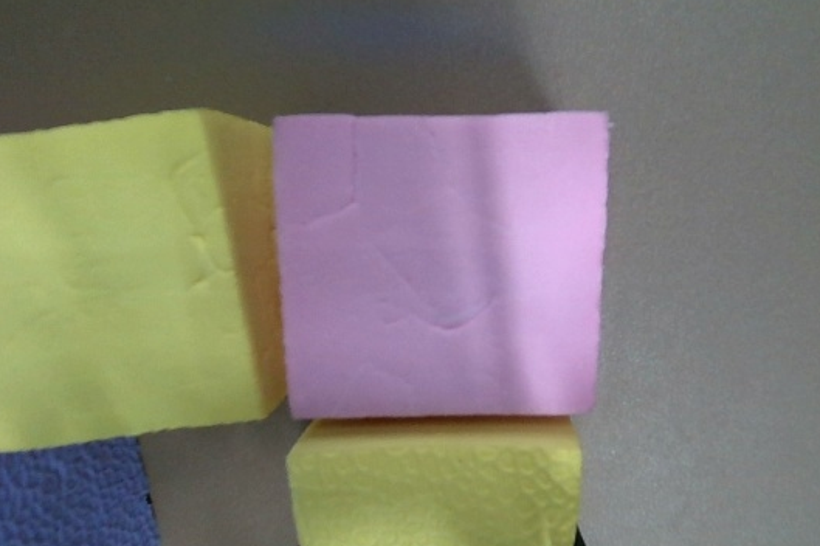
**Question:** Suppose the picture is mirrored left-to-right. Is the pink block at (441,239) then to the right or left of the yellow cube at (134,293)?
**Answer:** left

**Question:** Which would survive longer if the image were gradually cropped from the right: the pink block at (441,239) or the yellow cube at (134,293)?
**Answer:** the yellow cube

